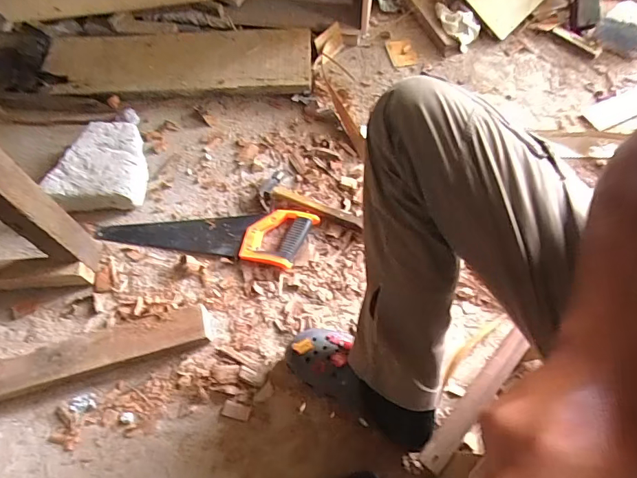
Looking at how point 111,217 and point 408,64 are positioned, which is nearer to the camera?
point 111,217

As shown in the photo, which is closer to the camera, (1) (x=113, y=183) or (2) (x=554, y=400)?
(2) (x=554, y=400)

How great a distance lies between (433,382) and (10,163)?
2.147 ft

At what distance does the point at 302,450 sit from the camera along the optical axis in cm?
66.6

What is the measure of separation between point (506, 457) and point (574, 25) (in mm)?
1254

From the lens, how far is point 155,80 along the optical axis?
0.988m

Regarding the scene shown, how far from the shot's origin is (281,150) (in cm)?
93.1

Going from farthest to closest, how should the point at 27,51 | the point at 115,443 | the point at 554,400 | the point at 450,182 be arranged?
1. the point at 27,51
2. the point at 115,443
3. the point at 450,182
4. the point at 554,400

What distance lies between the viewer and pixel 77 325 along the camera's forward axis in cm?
76.2

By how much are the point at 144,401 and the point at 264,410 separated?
0.198 meters

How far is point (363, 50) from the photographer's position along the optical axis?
3.565 feet

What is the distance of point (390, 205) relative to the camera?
1.693 feet

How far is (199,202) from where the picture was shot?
0.878 m

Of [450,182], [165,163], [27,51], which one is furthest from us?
[27,51]

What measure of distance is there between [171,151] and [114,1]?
50.0cm

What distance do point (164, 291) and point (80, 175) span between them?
0.295 metres

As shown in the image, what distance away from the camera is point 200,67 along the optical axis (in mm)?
1001

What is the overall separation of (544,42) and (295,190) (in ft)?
2.597

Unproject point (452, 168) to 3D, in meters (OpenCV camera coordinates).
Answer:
(0.150, -0.079, 0.464)

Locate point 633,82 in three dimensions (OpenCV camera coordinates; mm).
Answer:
(775, -386, 1004)

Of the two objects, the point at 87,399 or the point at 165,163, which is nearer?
the point at 87,399

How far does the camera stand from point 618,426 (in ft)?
0.611

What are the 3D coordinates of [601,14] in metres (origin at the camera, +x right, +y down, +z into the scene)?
(0.716, -0.568, 1.026)
